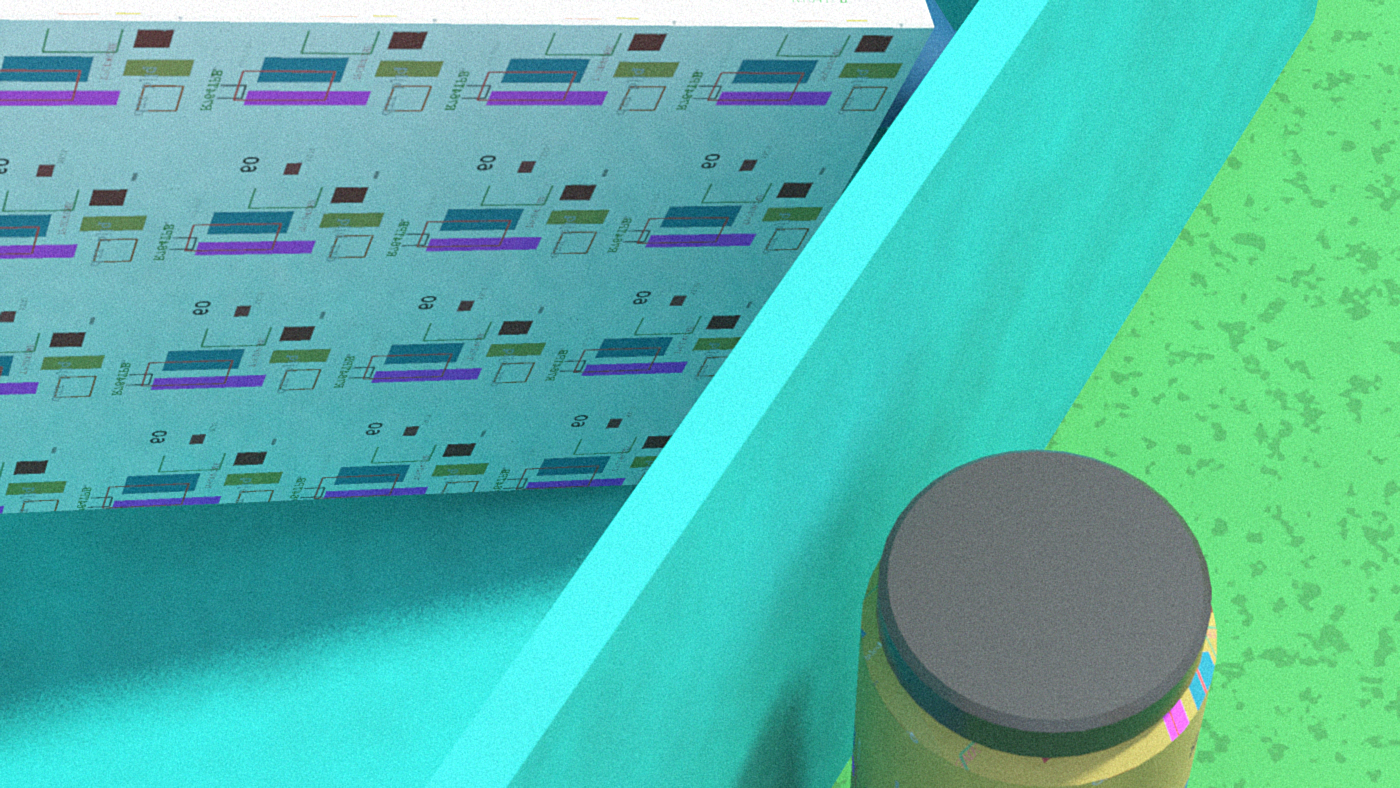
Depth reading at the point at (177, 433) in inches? 34.1
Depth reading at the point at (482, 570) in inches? 36.8
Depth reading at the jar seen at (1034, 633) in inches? 29.5
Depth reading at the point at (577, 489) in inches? 37.4
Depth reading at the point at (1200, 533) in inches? 37.2
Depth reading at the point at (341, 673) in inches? 36.0
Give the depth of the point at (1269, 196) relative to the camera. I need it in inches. 39.9
